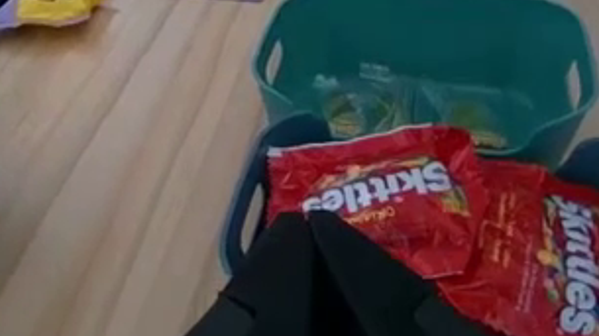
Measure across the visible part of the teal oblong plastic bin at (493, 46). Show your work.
Real size ≈ 15.9 cm
Edge pixels: (263, 36), (597, 90)
Size in the image = √((597 - 263)² + (90 - 36)²) = 338 px
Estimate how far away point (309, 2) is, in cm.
35.6
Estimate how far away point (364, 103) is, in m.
0.34
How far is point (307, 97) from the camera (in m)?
0.36
